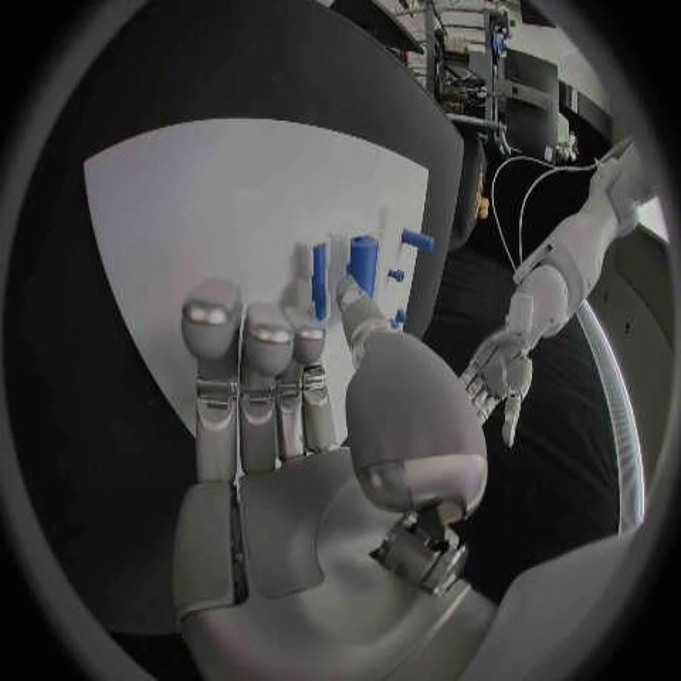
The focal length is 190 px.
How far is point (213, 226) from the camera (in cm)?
8.3
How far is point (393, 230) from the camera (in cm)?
22.5
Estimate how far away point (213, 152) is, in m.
0.066
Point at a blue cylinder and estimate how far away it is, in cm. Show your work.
Location: (362, 266)
Edges: (349, 263), (376, 266)
Span in the image = sqrt((376 - 349)^2 + (266 - 263)^2) = 27 px
Actual span: about 2.3 cm
Depth = focal length * actual span / span in the image = 190 * 2.3 / 27 = 16.2 cm
